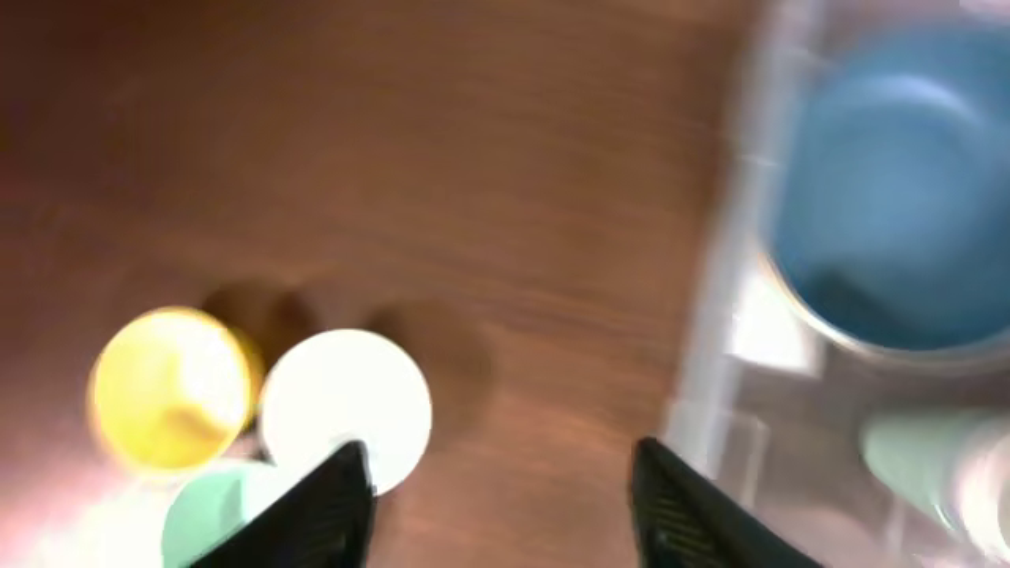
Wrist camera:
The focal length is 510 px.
* **the yellow bowl @ (177,373) width, estimated:** 0.115 metres
* **the blue bowl @ (892,229) / the yellow bowl @ (177,373) distance:** 0.559 metres
